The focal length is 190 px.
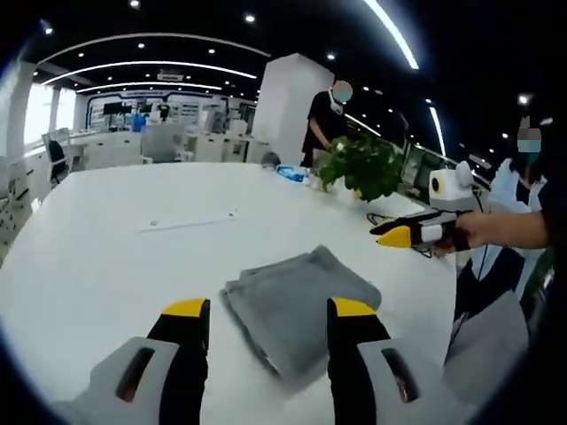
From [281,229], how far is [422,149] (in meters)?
7.004

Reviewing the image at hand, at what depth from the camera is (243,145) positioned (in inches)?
159.70

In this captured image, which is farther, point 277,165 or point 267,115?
point 267,115

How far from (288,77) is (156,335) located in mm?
3687

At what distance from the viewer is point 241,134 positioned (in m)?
3.002

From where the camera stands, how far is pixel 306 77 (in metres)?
2.781

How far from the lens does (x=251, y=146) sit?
363.6cm

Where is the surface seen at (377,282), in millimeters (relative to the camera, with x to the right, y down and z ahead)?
(224, 147, 349)

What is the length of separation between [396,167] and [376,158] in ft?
0.395

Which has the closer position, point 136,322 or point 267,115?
point 136,322

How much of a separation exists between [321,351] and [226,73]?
6269 mm

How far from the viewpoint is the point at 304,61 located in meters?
2.607

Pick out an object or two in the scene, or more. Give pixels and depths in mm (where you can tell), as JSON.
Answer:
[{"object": "grey towel", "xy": [300, 305]}, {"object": "white tabletop", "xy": [106, 266]}, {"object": "potted green plant", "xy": [361, 166], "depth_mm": 658}]

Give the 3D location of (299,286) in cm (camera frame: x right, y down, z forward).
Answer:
(3.7, 11.1, 28.1)

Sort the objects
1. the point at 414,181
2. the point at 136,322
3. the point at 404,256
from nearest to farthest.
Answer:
the point at 136,322, the point at 404,256, the point at 414,181

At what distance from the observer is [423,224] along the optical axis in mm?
211

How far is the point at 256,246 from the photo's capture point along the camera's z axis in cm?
39.2

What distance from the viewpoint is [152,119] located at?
2.431 metres
